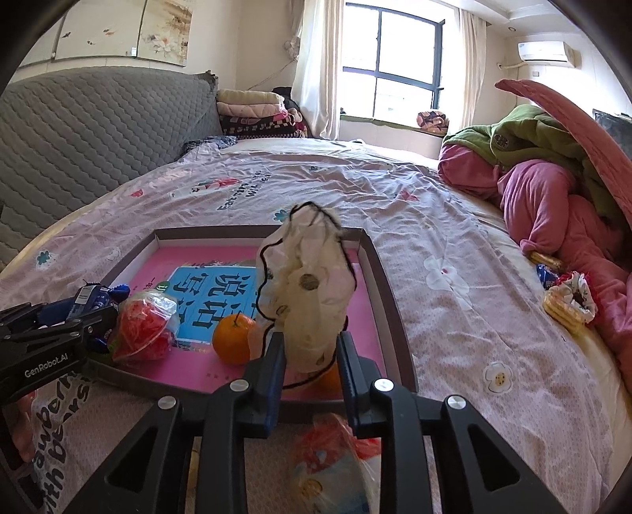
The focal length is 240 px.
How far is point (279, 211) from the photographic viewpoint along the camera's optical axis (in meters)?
0.413

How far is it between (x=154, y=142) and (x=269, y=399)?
4.089ft

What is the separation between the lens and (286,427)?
0.436 feet

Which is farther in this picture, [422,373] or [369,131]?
[369,131]

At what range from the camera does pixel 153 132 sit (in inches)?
31.72

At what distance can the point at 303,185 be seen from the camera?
1.777 feet

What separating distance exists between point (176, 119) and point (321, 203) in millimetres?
1153

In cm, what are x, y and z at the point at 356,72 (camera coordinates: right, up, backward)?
(57.9, 274.1, -235.3)

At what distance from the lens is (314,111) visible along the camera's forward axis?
2.053 m

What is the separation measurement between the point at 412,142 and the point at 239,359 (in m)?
2.997

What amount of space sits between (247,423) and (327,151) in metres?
1.190

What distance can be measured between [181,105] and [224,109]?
0.540 meters

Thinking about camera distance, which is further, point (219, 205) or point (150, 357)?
point (219, 205)

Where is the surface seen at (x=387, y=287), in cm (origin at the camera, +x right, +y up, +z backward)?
(6.5, -0.9, -20.7)

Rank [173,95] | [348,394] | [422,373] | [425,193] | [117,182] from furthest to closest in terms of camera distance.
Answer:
1. [173,95]
2. [117,182]
3. [425,193]
4. [422,373]
5. [348,394]

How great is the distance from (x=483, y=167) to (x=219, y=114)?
176.4 cm

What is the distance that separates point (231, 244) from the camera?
312mm

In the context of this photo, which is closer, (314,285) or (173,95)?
(314,285)

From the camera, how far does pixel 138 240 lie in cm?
31.5

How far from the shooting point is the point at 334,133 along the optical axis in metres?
2.229

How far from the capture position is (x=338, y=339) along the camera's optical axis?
0.107 m

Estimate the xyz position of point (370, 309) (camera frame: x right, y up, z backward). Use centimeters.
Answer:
(5.3, -3.1, -22.3)

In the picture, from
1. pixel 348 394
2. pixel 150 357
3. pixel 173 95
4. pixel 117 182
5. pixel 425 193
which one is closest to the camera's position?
pixel 348 394
